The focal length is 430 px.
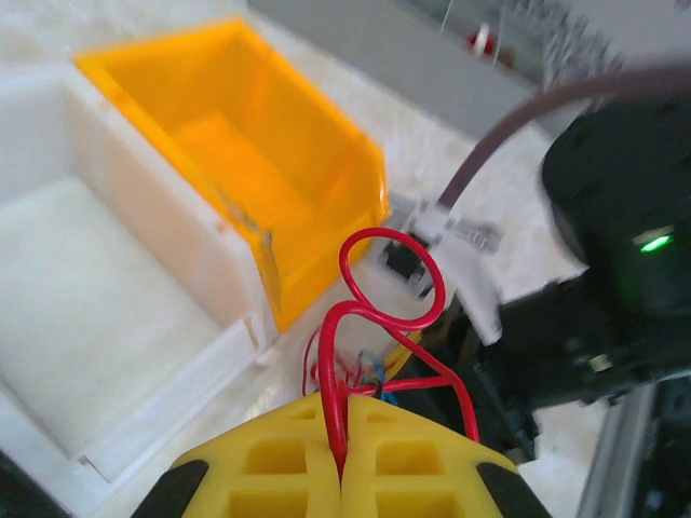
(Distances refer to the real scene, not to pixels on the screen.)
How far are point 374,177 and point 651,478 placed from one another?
31.7 cm

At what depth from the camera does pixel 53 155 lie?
24.6cm

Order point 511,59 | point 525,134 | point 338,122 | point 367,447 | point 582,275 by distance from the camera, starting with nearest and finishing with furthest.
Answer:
point 367,447 < point 582,275 < point 338,122 < point 511,59 < point 525,134

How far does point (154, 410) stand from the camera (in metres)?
0.191

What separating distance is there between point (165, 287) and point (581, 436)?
1.078 ft

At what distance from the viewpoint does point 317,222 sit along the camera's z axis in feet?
1.080

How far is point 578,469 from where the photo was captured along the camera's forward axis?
1.032ft

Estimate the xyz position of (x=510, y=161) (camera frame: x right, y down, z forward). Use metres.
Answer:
(0.195, -0.115, 0.479)

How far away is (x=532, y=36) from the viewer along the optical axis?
1.612 feet

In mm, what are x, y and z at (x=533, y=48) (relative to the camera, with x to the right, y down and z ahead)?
(228, -250, 489)

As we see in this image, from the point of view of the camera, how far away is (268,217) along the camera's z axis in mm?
313

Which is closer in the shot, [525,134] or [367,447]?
[367,447]

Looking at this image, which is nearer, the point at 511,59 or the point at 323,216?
the point at 323,216

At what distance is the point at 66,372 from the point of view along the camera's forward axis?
0.218 metres

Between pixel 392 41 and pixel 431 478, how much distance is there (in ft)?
1.411

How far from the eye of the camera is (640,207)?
13.0 centimetres

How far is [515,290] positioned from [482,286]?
19.1 centimetres

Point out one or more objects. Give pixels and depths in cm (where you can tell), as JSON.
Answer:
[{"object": "translucent white bin", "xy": [108, 281], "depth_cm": 24.9}, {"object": "red strand", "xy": [328, 367]}]
